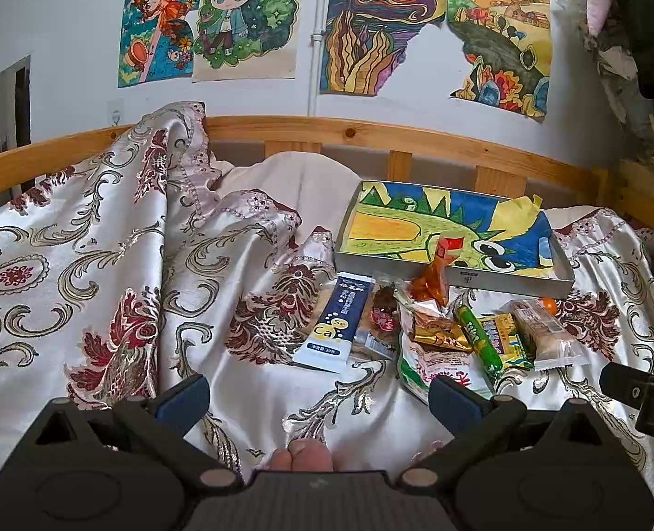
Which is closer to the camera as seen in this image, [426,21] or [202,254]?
[202,254]

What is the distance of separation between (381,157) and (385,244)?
24.2cm

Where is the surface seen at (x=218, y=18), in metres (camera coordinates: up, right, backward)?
(0.602, -0.253, -0.640)

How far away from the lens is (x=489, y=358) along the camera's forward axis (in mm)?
278

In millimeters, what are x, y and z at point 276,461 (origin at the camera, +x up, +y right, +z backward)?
(-131, -34, -202)

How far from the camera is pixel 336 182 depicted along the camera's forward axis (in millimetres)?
641

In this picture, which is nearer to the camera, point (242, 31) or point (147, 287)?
point (147, 287)

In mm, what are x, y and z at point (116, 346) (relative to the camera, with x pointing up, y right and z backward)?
(-67, -182, -250)

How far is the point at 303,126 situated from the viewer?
67.5 centimetres

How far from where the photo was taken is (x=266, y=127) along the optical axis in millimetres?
685

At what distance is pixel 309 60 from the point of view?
2.202ft

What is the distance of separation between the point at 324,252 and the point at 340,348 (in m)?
0.22

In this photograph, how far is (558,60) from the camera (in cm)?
56.4

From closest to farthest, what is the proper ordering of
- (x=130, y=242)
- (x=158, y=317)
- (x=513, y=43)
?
(x=158, y=317), (x=130, y=242), (x=513, y=43)

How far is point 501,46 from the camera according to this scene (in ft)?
1.92

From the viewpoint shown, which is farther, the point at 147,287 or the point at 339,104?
the point at 339,104

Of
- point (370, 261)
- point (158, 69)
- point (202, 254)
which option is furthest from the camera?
point (158, 69)

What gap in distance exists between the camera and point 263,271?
45.6 cm

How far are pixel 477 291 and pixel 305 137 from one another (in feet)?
1.51

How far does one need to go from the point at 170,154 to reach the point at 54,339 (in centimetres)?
41.1

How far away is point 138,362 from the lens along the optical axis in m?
0.21

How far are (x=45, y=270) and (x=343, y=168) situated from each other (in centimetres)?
55.0

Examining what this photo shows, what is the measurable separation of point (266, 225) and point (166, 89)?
1.891 ft
